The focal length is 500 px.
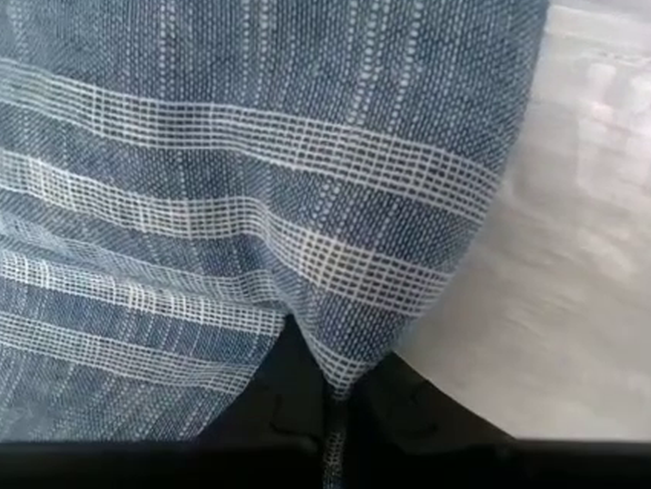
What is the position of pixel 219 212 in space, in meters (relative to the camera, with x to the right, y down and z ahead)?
(-0.023, -0.007, 0.107)

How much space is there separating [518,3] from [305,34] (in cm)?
3.8

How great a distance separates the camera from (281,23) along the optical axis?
96 millimetres

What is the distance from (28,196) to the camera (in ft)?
0.38

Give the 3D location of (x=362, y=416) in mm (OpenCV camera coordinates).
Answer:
(5, 25, 71)

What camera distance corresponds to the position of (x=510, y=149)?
0.09 m

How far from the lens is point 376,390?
72 millimetres

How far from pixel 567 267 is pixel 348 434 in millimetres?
54

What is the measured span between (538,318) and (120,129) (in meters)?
0.10

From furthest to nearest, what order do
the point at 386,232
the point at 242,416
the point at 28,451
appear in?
1. the point at 386,232
2. the point at 242,416
3. the point at 28,451

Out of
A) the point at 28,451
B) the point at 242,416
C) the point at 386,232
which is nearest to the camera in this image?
the point at 28,451

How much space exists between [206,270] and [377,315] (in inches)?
1.74

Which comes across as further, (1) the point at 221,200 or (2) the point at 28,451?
(1) the point at 221,200

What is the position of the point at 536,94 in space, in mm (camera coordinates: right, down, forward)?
(40, -28, 98)

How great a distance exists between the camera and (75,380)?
0.416 ft

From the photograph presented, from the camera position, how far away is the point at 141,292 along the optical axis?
0.12 m

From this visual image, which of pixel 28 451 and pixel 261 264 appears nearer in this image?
pixel 28 451

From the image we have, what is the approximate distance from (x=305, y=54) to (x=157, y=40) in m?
0.03

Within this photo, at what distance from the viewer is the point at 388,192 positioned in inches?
3.53

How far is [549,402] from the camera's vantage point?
0.10 m

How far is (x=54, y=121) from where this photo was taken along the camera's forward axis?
110 mm

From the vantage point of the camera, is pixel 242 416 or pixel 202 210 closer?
pixel 242 416

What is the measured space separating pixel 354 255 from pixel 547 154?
0.140 ft
